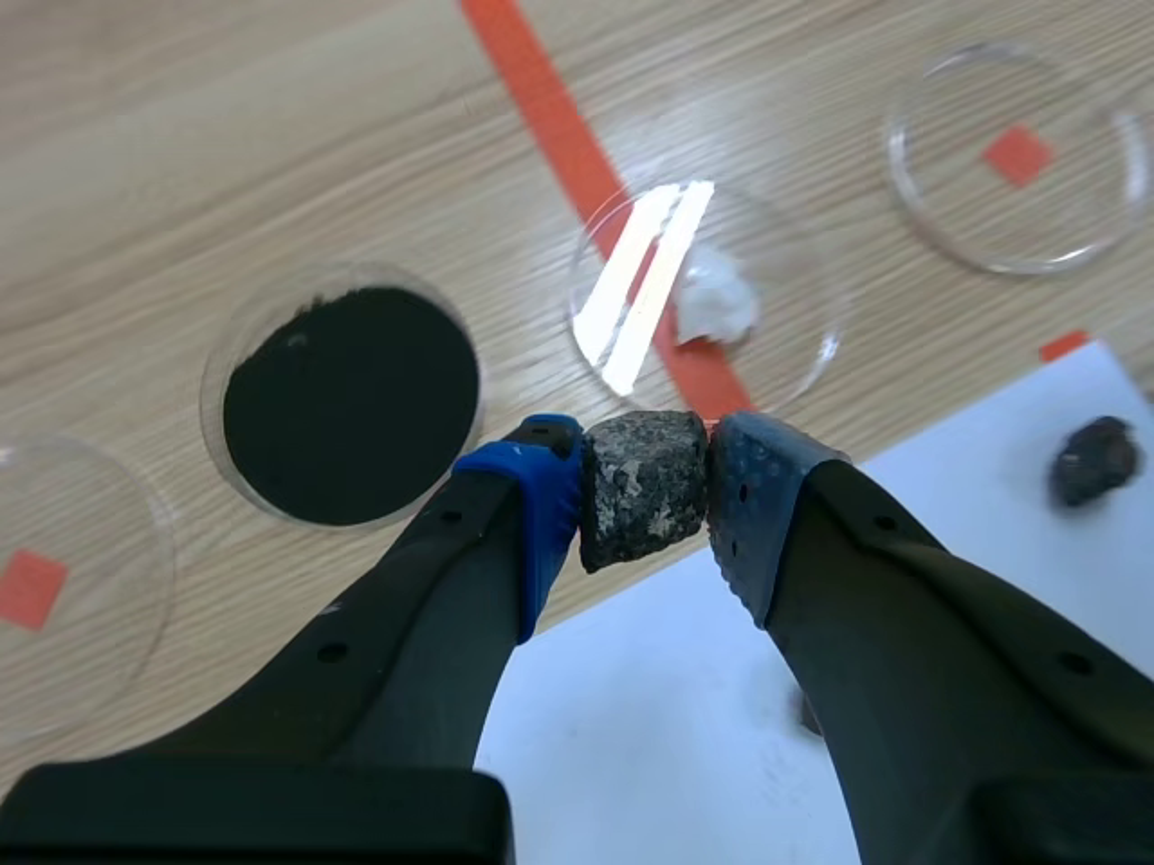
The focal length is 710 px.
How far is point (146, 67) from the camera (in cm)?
25.9
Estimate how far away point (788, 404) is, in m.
0.233
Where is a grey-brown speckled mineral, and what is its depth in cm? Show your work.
Location: (641, 473)
Opposite edges: (644, 411), (644, 555)
Apparent span = 555 - 411 = 144 px
Real span ~ 2.9 cm
Depth = focal length * real span / apparent span = 710 * 2.9 / 144 = 14.3 cm
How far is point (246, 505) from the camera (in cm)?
22.2
